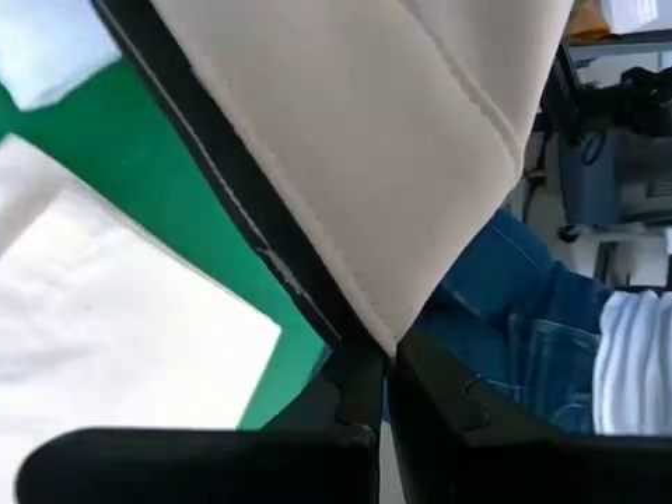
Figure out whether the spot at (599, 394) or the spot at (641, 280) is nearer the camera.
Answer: The spot at (599, 394)
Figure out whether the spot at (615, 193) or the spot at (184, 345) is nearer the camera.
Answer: The spot at (184, 345)
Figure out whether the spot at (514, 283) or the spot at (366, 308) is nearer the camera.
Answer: The spot at (366, 308)
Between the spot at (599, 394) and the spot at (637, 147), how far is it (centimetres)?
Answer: ~202.6 cm
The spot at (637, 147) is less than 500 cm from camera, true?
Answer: Yes
